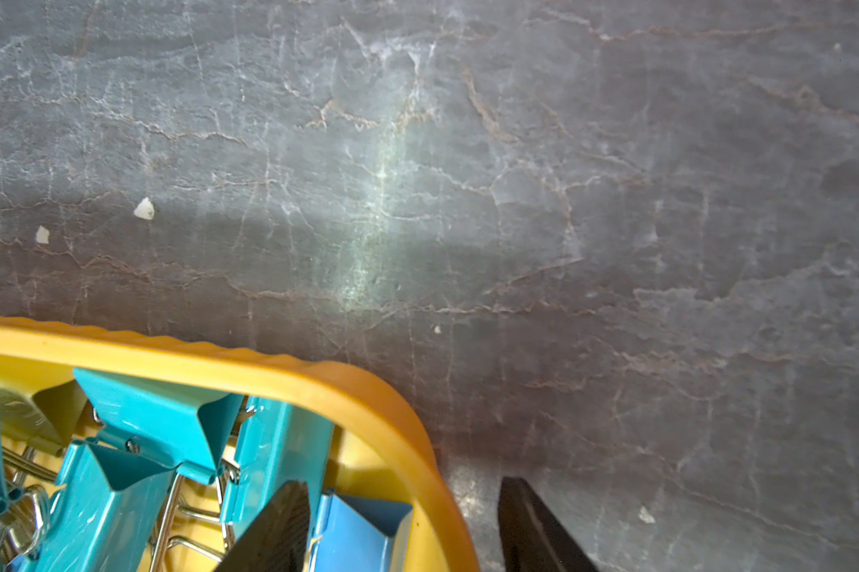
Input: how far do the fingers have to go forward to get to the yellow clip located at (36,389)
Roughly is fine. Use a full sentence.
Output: Depth-wise, along the approach, the yellow clip located at (36,389) lies in front of the fingers by 4 centimeters.
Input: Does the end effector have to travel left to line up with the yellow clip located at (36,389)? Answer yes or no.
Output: yes
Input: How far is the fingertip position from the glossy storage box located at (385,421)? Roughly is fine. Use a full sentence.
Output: The gap between the jaw tips and the glossy storage box located at (385,421) is about 3 centimeters.
